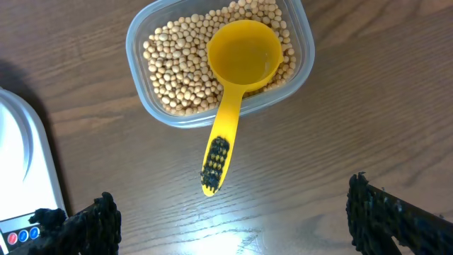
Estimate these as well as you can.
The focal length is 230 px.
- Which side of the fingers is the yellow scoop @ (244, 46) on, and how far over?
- Right 18mm
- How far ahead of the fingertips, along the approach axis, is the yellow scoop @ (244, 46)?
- 155mm
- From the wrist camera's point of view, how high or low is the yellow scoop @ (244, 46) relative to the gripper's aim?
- Up 50mm
